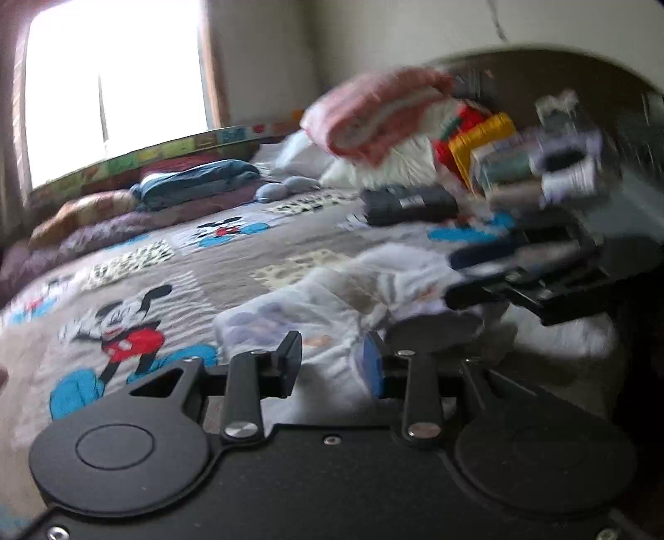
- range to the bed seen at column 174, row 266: 556 millimetres.
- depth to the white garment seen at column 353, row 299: 195 millimetres.
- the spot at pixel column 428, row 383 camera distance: 79 millimetres.
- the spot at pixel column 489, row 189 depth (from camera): 602 millimetres.
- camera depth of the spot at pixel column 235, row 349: 171 millimetres.
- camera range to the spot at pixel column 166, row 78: 1419 millimetres.
